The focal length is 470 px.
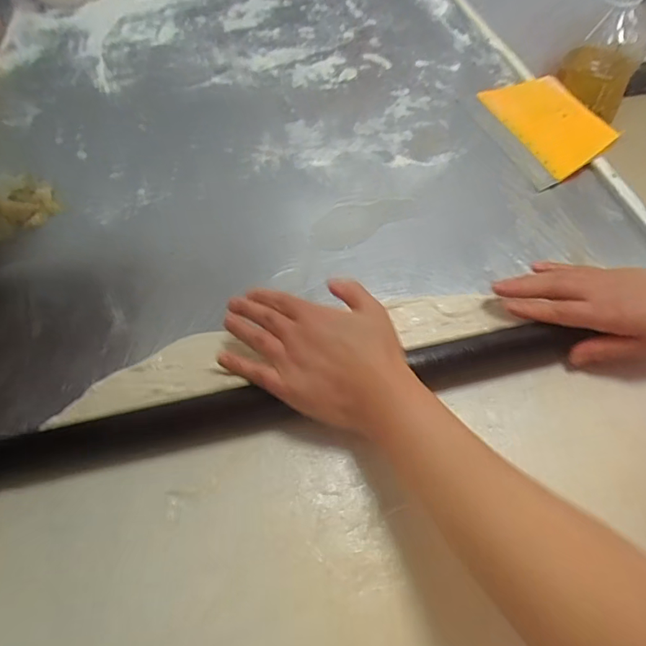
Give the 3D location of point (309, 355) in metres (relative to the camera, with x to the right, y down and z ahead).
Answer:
(-0.011, 0.025, 0.355)

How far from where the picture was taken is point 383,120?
0.615 meters

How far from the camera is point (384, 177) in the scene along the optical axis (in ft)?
1.811

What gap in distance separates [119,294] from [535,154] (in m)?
0.501

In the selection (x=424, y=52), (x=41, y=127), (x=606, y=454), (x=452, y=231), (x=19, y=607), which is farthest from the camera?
(x=424, y=52)

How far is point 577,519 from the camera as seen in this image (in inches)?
9.78

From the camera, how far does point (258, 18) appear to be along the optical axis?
2.518ft

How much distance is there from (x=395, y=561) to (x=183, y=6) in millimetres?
899

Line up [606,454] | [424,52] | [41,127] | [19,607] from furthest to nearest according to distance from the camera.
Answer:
[424,52], [41,127], [606,454], [19,607]

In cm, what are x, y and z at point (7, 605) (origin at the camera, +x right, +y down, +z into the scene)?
(-20.7, 18.5, 30.7)

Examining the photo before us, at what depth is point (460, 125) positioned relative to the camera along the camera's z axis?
0.610 m

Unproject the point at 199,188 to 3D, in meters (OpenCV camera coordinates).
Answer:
(-0.142, -0.156, 0.542)

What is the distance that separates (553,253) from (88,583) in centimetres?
50.4

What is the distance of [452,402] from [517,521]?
149 millimetres

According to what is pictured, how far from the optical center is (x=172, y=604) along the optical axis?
1.042 ft

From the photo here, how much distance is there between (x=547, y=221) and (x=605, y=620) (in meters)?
0.404

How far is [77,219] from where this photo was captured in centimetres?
52.6

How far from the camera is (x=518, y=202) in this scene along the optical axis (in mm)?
528

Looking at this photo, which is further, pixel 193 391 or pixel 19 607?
pixel 193 391

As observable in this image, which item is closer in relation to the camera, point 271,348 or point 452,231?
point 271,348

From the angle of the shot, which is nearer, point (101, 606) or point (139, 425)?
point (101, 606)

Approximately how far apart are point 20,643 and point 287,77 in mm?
684

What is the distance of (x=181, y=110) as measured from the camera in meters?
0.621
